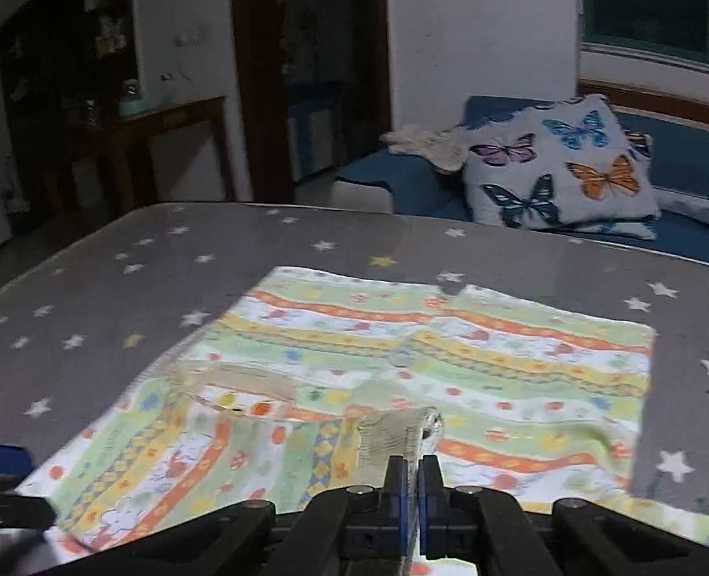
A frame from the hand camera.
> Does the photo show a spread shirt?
yep
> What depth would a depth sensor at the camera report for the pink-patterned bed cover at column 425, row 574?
The camera can't see the pink-patterned bed cover from here.
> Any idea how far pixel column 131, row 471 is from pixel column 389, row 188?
1.12 metres
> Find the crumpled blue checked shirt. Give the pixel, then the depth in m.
This image doesn't seem to have a crumpled blue checked shirt in it.
